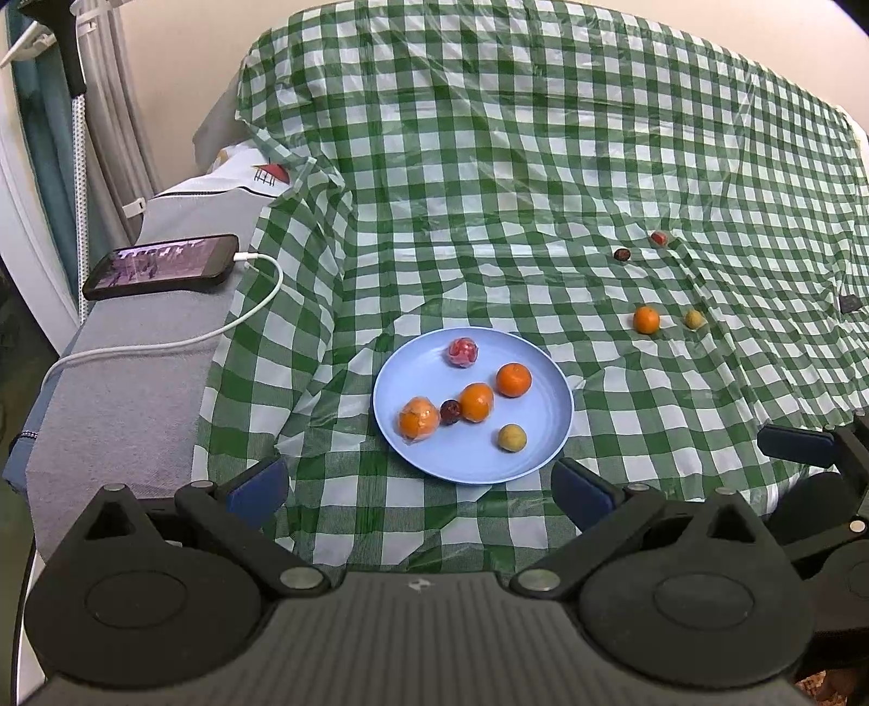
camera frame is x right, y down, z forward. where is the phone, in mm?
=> (-207, -90, 321)
